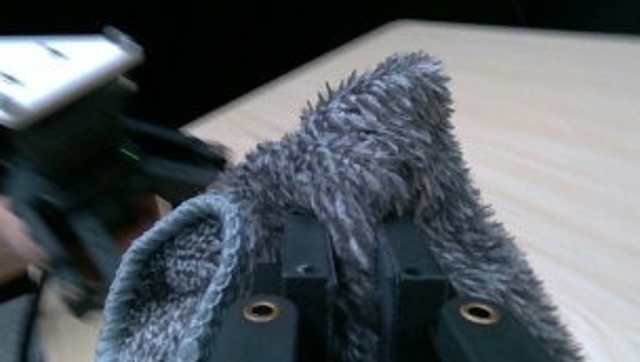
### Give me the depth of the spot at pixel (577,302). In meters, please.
0.243 m

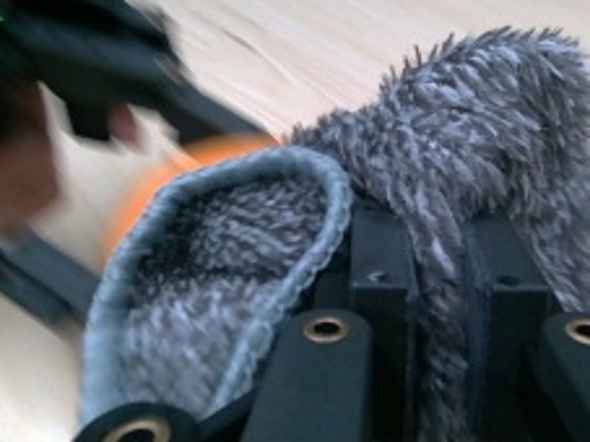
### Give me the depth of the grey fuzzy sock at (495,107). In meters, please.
0.093 m

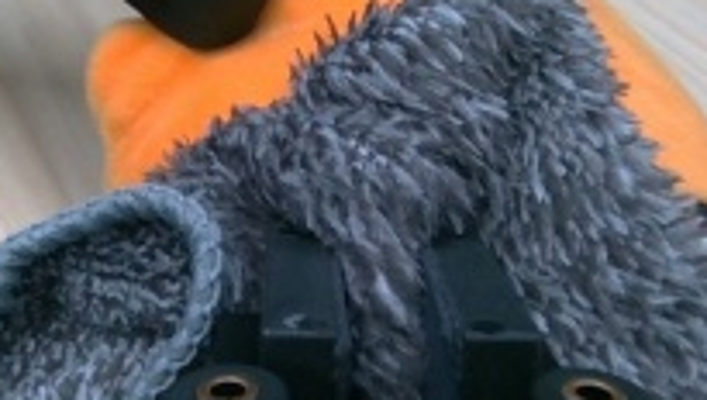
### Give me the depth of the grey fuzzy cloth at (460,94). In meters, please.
0.097 m

